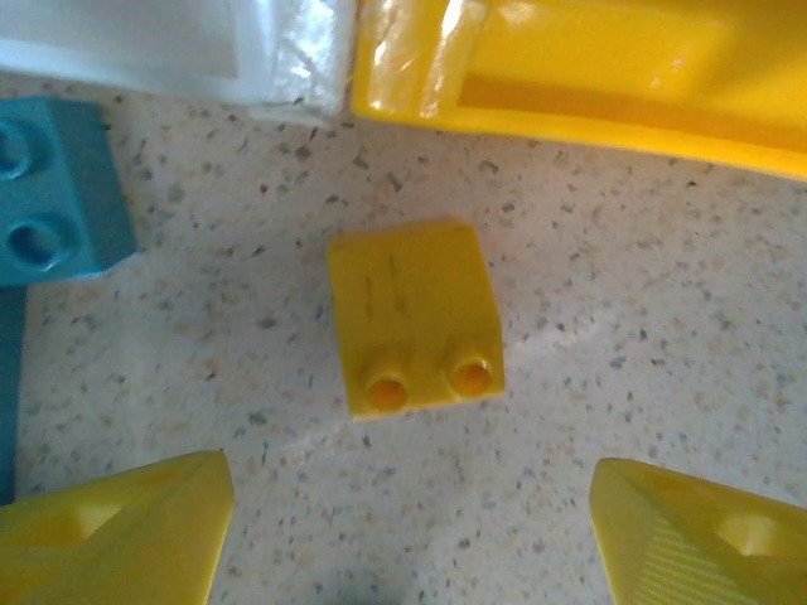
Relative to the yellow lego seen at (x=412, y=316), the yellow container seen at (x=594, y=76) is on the right in the image.
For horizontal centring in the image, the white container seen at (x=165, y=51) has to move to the right.
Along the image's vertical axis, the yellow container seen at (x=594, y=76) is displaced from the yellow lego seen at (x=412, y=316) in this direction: up.
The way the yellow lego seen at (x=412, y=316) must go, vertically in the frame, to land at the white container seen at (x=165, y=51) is up.
